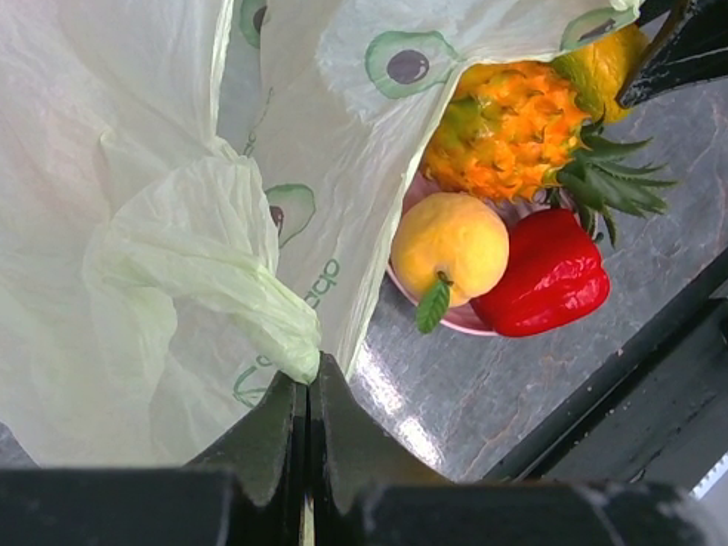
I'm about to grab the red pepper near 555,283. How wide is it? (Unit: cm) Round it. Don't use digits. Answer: nine centimetres
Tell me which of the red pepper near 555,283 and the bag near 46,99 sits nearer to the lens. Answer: the bag
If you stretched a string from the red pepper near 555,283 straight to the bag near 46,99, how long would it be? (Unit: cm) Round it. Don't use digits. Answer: thirty-three centimetres
